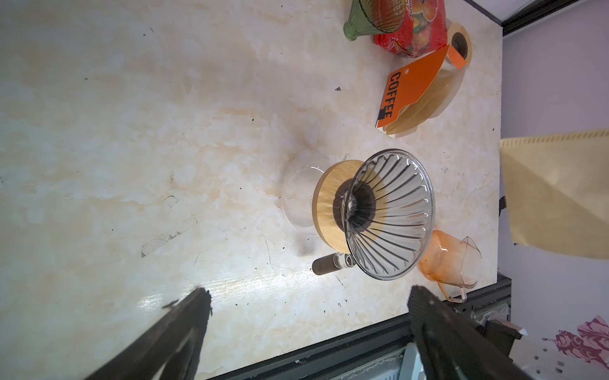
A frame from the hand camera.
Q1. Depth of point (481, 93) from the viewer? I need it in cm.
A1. It's about 58.0 cm away.

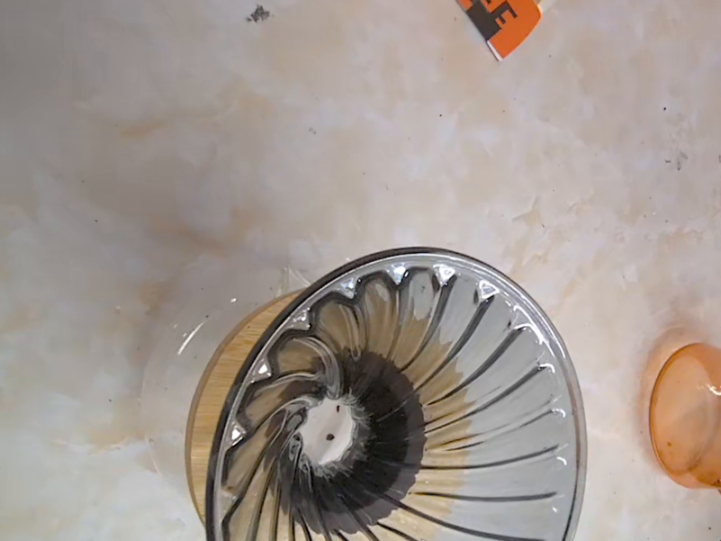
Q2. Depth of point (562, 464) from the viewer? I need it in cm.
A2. It's about 17.7 cm away.

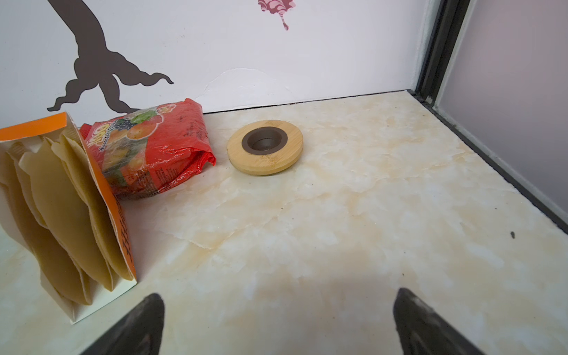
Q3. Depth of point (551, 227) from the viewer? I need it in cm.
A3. It's about 21.7 cm away.

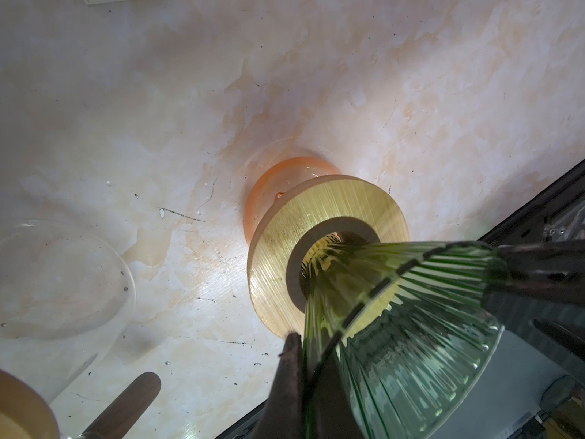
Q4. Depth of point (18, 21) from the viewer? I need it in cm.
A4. It's about 14.9 cm away.

